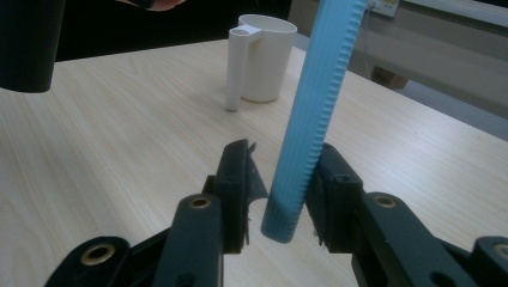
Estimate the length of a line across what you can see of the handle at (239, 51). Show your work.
Actual span: about 8.0 cm
Edge pixels: (226, 93), (247, 26)
Span in the image = sqrt((247 - 226)^2 + (93 - 26)^2) = 70 px
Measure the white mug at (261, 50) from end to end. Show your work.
Actual span: about 11.5 cm
Edge pixels: (259, 101), (263, 16)
Span in the image = sqrt((263 - 259)^2 + (101 - 16)^2) = 85 px
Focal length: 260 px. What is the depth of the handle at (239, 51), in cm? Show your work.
Distance = focal length * actual span / span in the image = 260 * 8.0 / 70 = 29.7 cm
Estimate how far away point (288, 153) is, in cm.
8.7
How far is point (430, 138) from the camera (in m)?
0.358
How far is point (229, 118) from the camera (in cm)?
31.9
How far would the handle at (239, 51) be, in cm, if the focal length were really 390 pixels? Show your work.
Distance = focal length * actual span / span in the image = 390 * 8.0 / 70 = 44.6 cm
